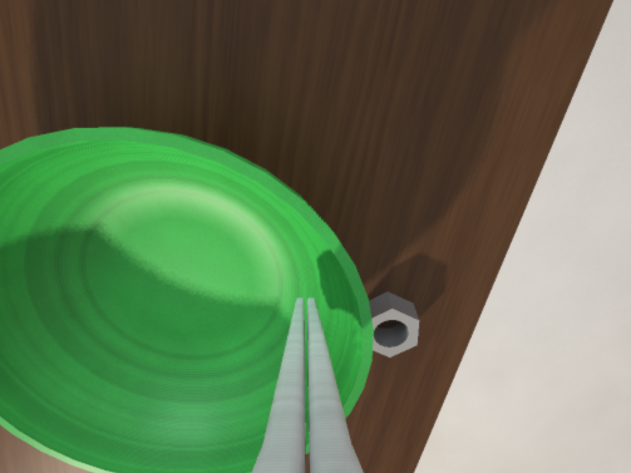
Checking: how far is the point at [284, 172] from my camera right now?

13.3 centimetres

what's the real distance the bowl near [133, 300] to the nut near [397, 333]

9.7 centimetres

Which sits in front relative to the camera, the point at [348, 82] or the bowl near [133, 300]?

the point at [348, 82]

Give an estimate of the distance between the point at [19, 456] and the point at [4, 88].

17.3 centimetres

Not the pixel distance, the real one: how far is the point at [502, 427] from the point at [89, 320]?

17.6 centimetres

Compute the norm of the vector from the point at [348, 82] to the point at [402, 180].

3.5 centimetres

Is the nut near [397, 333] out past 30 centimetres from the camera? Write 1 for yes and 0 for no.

0

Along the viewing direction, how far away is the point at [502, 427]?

19.0 centimetres

